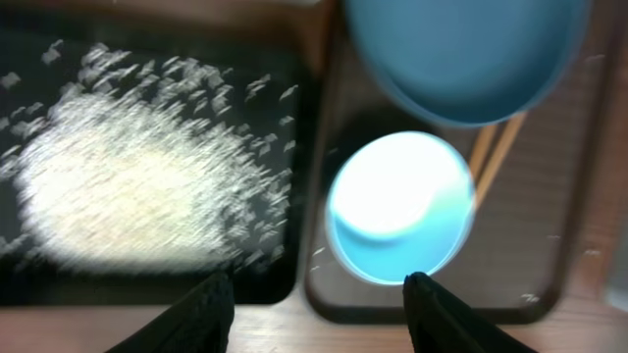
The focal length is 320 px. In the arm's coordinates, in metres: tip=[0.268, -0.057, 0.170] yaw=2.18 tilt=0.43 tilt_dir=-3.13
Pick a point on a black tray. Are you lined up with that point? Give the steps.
Black tray: at (35, 284)
Where the gripper would land: (261, 194)
Error right in the picture ≈ -0.162 m
Error up in the picture ≈ -0.060 m
Picture right, in the arm's axes = (cos(yaw), sin(yaw)) = (cos(2.18), sin(2.18)) = (-0.572, 0.820)
Picture up, in the arm's axes = (-sin(yaw), cos(yaw)) = (-0.820, -0.572)
Move = error right · picture right + error up · picture up = -0.162 · (-0.572, 0.820) + (-0.060) · (-0.820, -0.572) = (0.142, -0.099) m
New position = tip + move = (0.268, -0.057) + (0.142, -0.099) = (0.410, -0.156) m
Length of the move = √(0.142² + (-0.099)²) = 0.173 m
Lined up (within 0.02 m)? 0.173 ≥ 0.02, so no
